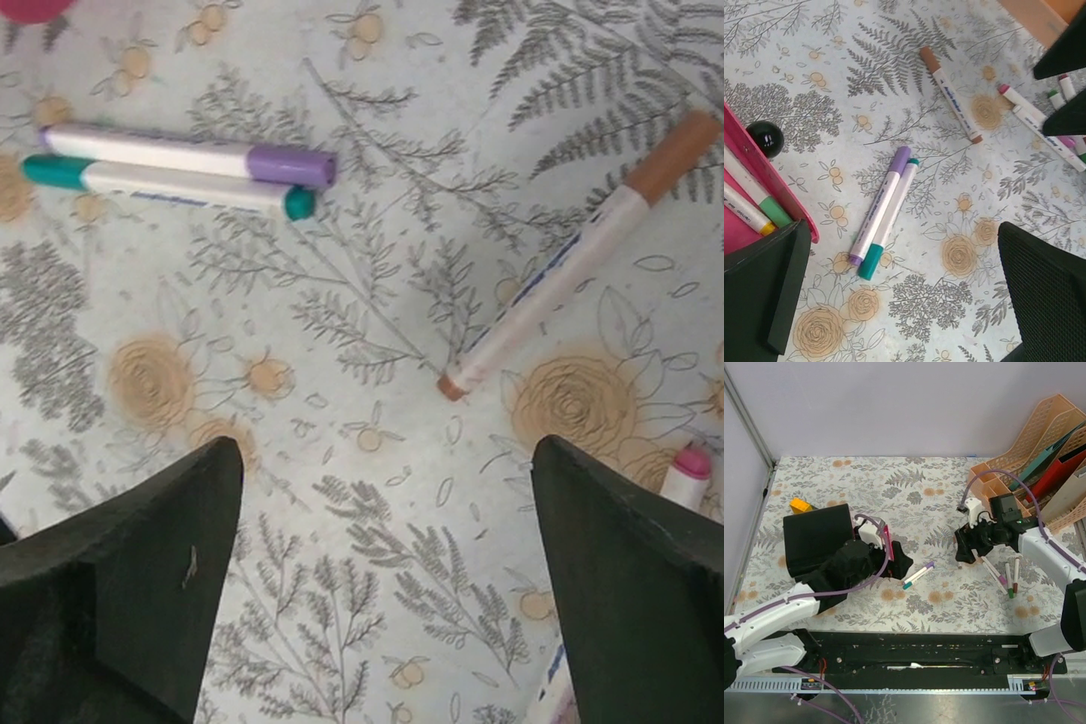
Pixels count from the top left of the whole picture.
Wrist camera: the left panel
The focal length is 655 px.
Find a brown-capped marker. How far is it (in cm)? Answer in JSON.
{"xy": [580, 258], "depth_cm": 21.4}
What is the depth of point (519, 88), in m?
0.22
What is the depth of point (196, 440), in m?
0.27
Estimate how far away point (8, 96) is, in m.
0.27
